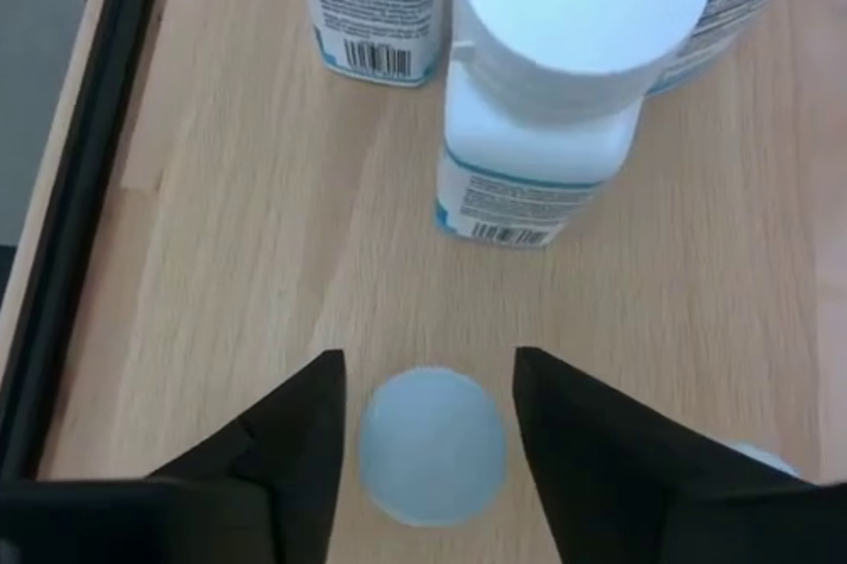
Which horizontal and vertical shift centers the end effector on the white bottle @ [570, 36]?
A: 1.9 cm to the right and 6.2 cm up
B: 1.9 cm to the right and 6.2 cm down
A
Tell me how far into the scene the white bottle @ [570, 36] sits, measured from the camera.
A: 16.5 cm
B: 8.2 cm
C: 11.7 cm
B
